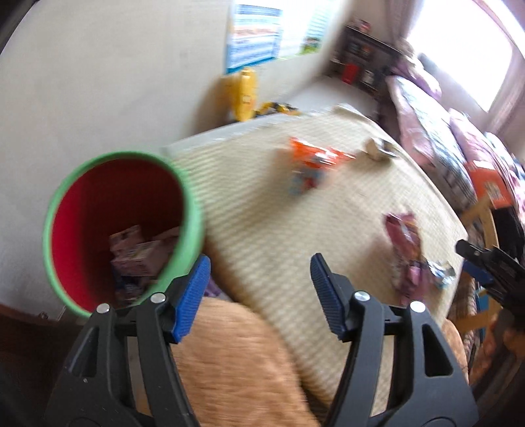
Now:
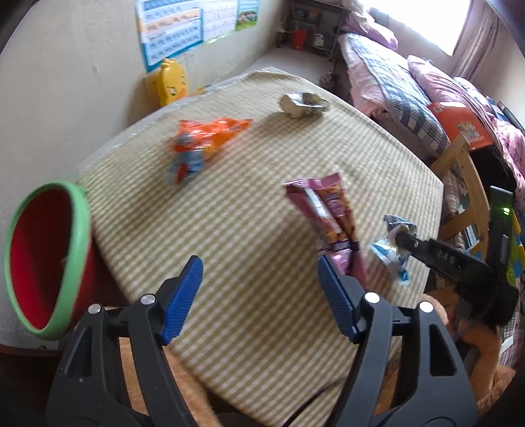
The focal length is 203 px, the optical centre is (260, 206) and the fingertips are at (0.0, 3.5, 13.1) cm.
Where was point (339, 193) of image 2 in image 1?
[415, 228]
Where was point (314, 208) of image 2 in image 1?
[403, 235]
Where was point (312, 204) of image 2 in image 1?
[402, 233]
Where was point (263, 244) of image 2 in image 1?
[360, 258]
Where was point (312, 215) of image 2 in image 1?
[398, 241]
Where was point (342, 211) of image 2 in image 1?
[417, 241]
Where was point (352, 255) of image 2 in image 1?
[420, 271]
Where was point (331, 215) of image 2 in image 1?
[413, 242]
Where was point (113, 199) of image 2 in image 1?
[224, 190]
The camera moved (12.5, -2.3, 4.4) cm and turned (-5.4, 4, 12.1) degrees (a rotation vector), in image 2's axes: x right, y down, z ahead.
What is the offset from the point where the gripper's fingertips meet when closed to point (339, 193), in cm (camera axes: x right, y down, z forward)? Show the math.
Same point in image 1: (415, 228)
Lens distortion: too large to triangulate
Depth by eye ~ 20.7 cm
Right of the camera ~ 8.5 cm
Down from the camera ~ -1.4 cm
From the fingertips = (right, down, depth) - fingertips = (8.5, -1.4, 20.7) - (0.0, 3.5, 13.1) = (8.5, -4.9, 7.6) cm
Would the fingertips close on that exact spot? no
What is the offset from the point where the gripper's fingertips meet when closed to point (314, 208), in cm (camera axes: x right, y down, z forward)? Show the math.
Same point in image 1: (403, 235)
Lens distortion: too large to triangulate
Depth by eye ~ 18.2 cm
Right of the camera ~ 5.0 cm
Down from the camera ~ 0.1 cm
From the fingertips = (right, down, depth) - fingertips = (5.0, 0.1, 18.2) - (0.0, 3.5, 13.1) = (5.0, -3.4, 5.1) cm
Would the fingertips close on that exact spot? no
